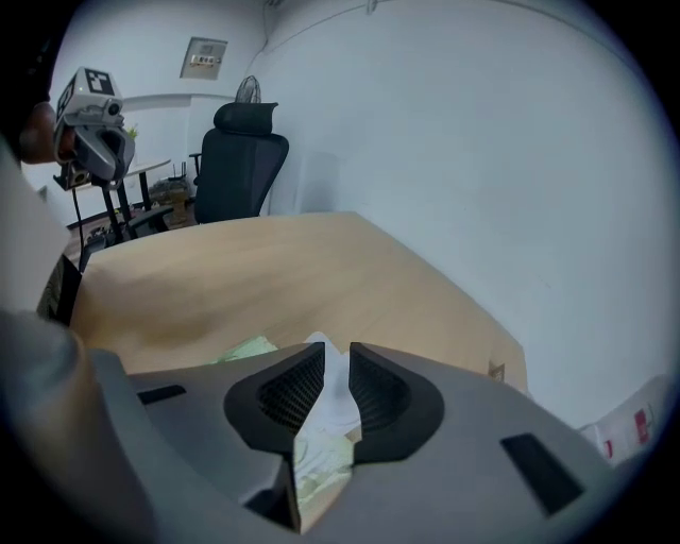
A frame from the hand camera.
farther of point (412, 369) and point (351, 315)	Point (351, 315).
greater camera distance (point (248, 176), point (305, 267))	Point (248, 176).
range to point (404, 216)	66.0 cm.
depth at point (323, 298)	31.8 cm.
